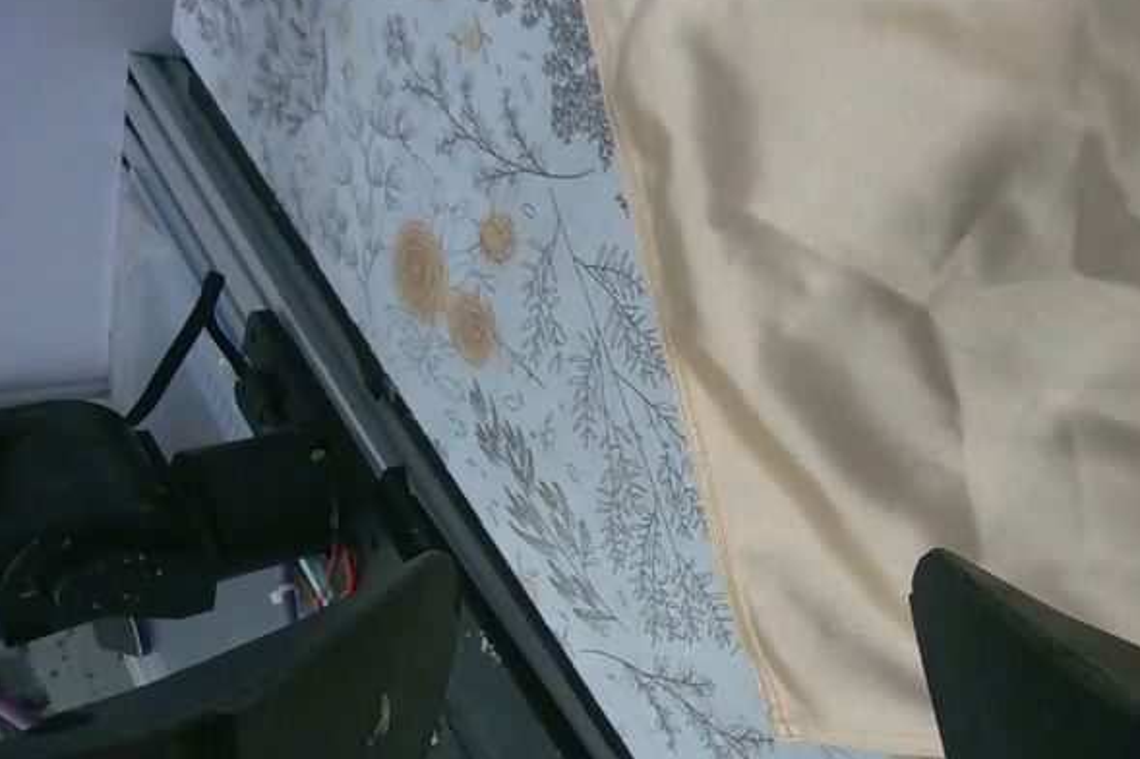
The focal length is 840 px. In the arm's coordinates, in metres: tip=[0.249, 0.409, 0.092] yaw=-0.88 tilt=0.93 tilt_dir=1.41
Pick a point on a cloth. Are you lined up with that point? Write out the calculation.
Cloth: pixel (1065, 229)
Going straight down, the gripper lands at: (909, 476)
Offset right in the image ~ 0.033 m
Offset up in the image ~ 0.059 m
Image right, in the arm's axes = (cos(yaw), sin(yaw)) = (cos(-0.88), sin(-0.88)) = (0.637, -0.771)
Image up, in the arm's axes = (-sin(yaw), cos(yaw)) = (0.771, 0.637)
Move = offset right * image right + offset up * image up = 0.033 * (0.637, -0.771) + 0.059 * (0.771, 0.637) = (0.067, 0.012) m
New position = tip + move = (0.249, 0.409) + (0.067, 0.012) = (0.316, 0.421) m
Distance to move = sqrt(0.067**2 + 0.012**2) = 0.068 m
Lined up (within 0.02 m)? 0.068 >= 0.02, so no
